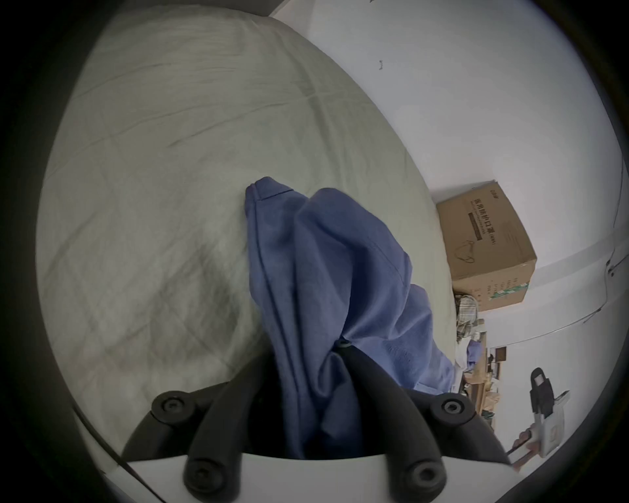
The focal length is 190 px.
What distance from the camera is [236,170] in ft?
0.376

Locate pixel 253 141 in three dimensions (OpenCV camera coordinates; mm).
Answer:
(-51, -91, 131)

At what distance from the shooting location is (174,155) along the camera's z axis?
8.4 centimetres

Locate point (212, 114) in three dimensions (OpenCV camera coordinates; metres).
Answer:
(-0.083, -0.111, 0.107)

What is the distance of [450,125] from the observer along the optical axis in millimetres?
658

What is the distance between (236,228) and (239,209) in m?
0.014

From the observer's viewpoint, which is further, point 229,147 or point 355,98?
point 355,98

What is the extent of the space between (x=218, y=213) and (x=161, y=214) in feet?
0.112

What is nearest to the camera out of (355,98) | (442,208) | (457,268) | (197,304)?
(197,304)

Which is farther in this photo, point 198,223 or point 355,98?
point 355,98

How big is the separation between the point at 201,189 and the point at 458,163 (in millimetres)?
1263

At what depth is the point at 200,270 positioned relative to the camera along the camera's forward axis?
0.281 ft

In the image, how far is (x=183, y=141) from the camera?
0.089 m

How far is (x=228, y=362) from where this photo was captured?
81 mm

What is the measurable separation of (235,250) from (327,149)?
6.94 inches

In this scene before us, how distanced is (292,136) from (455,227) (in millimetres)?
1108

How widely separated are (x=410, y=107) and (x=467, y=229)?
728 mm

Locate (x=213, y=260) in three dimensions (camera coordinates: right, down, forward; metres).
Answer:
(-0.056, 0.004, 0.092)

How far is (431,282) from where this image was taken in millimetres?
404

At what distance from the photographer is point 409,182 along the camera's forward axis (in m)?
0.527

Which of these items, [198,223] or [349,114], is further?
[349,114]

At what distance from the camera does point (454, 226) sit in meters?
0.890

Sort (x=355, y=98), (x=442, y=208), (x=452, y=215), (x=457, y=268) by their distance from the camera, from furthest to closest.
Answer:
(x=442, y=208)
(x=452, y=215)
(x=457, y=268)
(x=355, y=98)
